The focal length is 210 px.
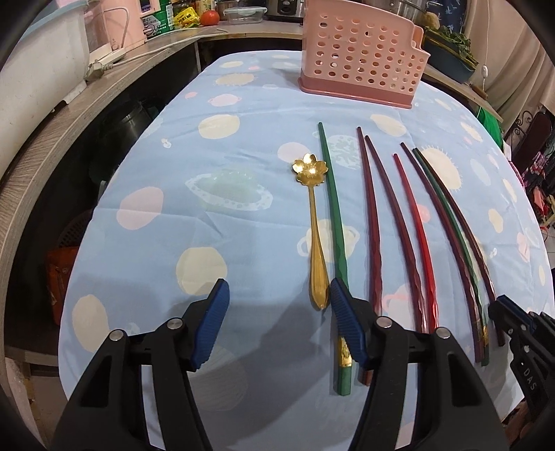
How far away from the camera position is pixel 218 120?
0.689 ft

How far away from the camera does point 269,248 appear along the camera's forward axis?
140mm

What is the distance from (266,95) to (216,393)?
1.008ft

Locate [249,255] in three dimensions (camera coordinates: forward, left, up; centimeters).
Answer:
(13.7, 1.9, -2.0)

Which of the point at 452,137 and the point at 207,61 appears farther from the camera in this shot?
the point at 207,61

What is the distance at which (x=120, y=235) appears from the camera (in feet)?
0.456

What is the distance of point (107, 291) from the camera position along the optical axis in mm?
116

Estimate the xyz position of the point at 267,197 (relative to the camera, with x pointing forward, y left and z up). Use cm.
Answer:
(15.9, 0.8, 2.0)

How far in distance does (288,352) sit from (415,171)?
20.1 centimetres

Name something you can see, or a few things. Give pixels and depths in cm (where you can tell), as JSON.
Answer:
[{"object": "gold flower-shaped spoon", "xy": [314, 222], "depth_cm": 15.0}, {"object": "wooden counter", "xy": [69, 115]}, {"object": "pink perforated utensil holder", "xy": [360, 52], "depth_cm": 18.9}, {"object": "blue patterned tablecloth", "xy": [173, 146], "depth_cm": 18.9}, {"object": "tomato", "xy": [208, 17]}, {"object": "green chopstick", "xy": [332, 215], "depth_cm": 15.3}]

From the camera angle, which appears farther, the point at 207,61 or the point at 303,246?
the point at 207,61

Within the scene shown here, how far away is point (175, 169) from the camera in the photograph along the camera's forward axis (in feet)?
0.567

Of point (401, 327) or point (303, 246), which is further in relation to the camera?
point (303, 246)

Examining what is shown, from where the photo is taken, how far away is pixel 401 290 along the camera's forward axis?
0.126 meters

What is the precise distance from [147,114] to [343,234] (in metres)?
0.533

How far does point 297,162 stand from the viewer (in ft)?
0.567

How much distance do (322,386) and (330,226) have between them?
107mm

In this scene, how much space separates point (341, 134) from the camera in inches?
7.99
